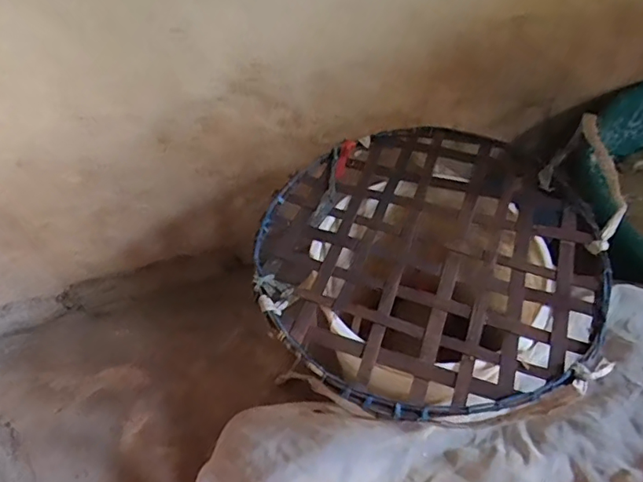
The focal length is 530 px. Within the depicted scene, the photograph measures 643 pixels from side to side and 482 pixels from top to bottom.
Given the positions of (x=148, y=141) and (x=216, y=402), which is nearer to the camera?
(x=148, y=141)

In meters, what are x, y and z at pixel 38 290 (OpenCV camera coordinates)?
(-0.400, 0.071, 0.750)

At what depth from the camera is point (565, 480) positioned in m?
0.459

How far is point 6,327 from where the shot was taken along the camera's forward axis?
771 millimetres

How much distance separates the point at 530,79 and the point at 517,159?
0.169 metres

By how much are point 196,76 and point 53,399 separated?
0.482m

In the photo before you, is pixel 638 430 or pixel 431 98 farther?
pixel 431 98

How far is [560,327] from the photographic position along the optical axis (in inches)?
18.39

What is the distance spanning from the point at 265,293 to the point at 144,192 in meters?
0.272

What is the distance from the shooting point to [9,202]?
2.091ft

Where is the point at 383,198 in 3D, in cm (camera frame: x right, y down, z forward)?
(6.7, -4.6, 57.0)

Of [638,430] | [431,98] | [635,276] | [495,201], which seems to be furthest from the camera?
[431,98]

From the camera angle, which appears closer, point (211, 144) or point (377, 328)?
point (377, 328)

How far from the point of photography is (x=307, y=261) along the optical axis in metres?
0.531

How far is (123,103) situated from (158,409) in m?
0.398

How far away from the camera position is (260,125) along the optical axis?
64.7 centimetres

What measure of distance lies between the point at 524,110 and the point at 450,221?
0.336m

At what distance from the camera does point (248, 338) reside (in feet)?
2.435

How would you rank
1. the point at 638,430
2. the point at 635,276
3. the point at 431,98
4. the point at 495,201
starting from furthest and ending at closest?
the point at 431,98 → the point at 635,276 → the point at 495,201 → the point at 638,430

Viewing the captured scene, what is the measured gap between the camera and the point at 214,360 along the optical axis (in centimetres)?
74.0

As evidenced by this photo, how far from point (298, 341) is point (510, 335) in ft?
0.618

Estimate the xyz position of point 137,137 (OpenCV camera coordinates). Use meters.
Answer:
(-0.213, -0.119, 0.611)

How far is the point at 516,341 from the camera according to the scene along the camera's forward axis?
1.532 feet
